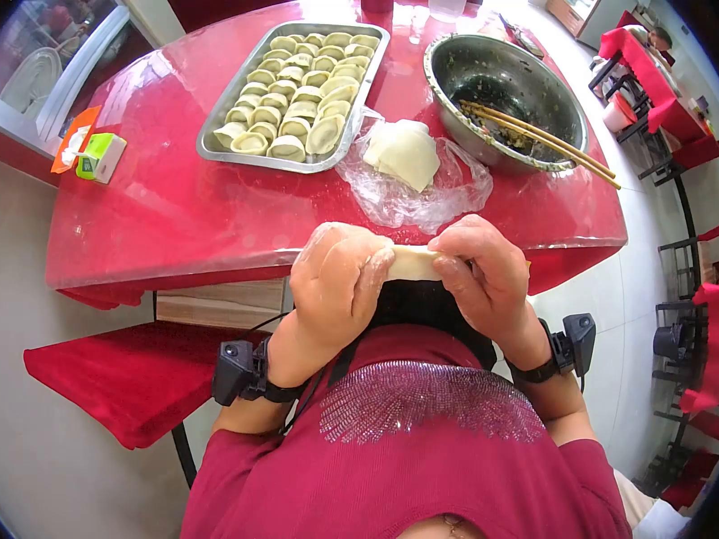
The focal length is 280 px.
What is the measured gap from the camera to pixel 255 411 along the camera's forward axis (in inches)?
9.18

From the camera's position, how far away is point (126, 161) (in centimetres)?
34.4

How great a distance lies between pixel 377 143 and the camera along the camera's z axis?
30.5cm

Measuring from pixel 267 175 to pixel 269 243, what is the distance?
9.1cm

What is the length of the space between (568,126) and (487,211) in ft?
0.627

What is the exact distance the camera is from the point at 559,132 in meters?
0.281

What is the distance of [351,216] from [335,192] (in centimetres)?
3.6

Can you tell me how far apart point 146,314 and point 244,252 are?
924 mm

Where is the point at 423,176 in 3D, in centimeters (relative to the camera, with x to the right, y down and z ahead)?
(7.4, -10.8, 30.1)

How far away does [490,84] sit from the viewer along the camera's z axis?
1.070 ft

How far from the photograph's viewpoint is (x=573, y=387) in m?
0.217

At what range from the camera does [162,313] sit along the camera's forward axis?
1.930ft

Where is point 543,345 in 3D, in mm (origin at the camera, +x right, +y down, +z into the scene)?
(170, 68, 205)

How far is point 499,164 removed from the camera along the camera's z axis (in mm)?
318

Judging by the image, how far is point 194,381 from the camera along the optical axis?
0.839 ft

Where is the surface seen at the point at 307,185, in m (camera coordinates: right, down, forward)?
(-0.062, -0.101, 0.317)

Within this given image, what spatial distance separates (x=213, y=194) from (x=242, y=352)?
0.229 meters
